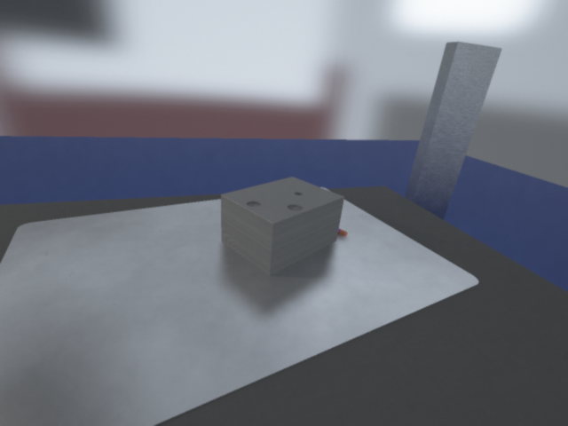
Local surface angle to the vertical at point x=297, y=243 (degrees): 0
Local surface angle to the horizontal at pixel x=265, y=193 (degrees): 0
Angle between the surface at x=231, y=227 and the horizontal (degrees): 90
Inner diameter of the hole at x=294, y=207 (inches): 0.8
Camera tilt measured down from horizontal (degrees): 25
